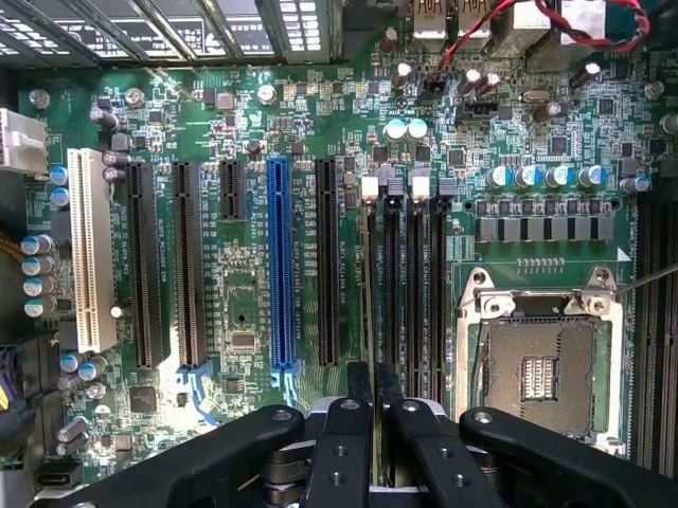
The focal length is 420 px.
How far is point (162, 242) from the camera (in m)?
0.189
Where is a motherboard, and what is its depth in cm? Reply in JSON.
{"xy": [257, 228], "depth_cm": 18.9}
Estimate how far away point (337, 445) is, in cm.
8.3
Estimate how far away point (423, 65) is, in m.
0.183
